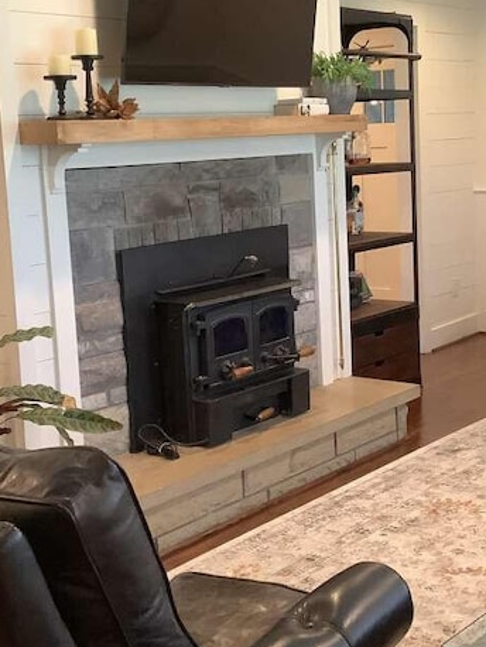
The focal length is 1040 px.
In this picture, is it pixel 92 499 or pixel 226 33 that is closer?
pixel 92 499

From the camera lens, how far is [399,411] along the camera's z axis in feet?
15.7

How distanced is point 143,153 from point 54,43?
541mm

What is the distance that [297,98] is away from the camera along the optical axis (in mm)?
4693

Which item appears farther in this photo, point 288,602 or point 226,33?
point 226,33

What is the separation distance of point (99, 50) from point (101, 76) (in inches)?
3.8

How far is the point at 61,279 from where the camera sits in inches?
148

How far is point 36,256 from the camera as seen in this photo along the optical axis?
367 cm

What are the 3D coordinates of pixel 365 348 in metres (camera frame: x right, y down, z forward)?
(0.62, 0.12, 5.22)

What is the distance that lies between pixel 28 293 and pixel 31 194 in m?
0.34

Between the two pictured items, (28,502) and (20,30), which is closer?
(28,502)

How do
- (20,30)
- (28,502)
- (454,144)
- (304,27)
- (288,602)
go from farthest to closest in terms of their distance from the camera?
1. (454,144)
2. (304,27)
3. (20,30)
4. (288,602)
5. (28,502)

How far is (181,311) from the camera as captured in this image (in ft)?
13.1

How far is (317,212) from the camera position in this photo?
4.86 m

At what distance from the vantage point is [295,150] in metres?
4.70

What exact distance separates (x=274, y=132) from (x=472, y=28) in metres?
3.25

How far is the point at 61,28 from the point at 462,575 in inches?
91.7

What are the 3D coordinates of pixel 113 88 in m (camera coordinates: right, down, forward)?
(-0.45, -0.83, 3.67)

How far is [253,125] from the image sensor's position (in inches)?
163

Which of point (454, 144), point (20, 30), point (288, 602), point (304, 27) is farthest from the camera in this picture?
point (454, 144)

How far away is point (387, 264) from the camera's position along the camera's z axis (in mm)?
6594

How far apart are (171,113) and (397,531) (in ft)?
6.08

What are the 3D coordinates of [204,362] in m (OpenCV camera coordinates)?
(-0.15, 0.15, 4.06)
